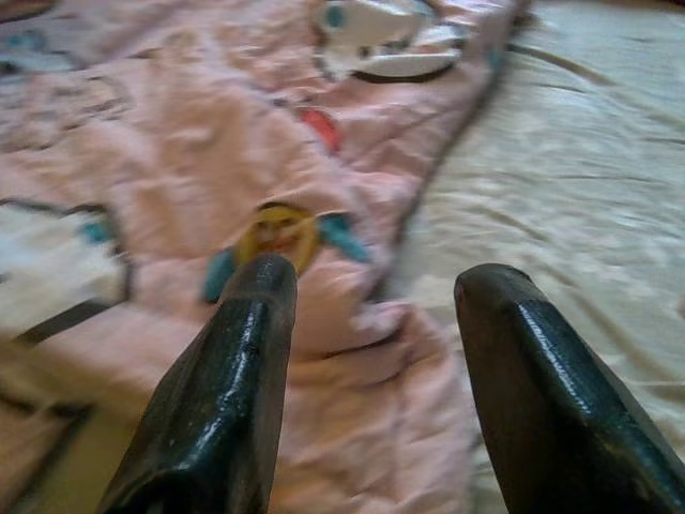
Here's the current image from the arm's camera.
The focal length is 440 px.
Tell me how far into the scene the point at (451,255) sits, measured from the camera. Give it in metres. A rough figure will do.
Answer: Looks like 0.40m.
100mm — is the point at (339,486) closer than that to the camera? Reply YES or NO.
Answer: NO
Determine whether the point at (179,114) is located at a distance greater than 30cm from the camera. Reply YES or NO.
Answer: YES
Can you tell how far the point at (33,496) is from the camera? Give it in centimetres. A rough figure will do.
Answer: That's 27cm.
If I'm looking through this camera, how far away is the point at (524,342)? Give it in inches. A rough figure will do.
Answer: The depth is 3in.
